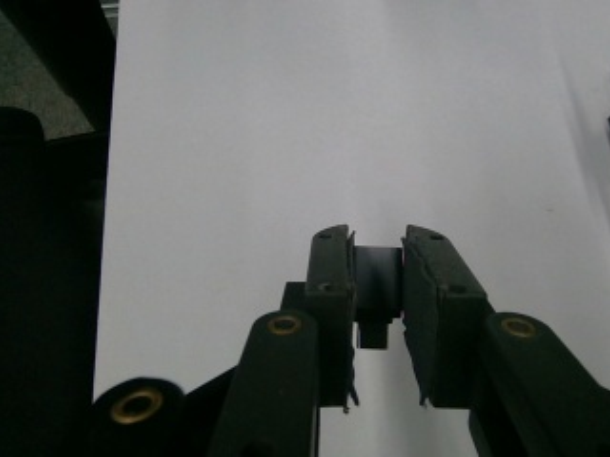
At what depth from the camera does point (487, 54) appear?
174 millimetres

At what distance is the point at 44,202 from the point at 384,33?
0.18 metres

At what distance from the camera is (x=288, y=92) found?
7.01 inches

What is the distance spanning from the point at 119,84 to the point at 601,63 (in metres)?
0.21

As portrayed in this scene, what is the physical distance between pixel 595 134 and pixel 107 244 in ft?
0.65

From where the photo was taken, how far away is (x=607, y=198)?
14.9 centimetres

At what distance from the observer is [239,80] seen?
183 millimetres

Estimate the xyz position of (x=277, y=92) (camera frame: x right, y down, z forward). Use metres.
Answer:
(-0.012, -0.058, 0.179)

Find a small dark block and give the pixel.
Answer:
(380, 286)

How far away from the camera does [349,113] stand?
6.78 inches

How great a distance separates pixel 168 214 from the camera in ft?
0.55

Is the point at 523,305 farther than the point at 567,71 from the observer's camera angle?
No

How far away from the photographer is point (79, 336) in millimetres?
189

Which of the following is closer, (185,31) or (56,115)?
(185,31)

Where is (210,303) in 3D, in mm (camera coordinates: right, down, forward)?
(-34, 28, 155)

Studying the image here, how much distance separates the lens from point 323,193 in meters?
0.16

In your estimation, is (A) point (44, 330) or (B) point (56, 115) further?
(B) point (56, 115)

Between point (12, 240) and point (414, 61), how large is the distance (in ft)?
0.65
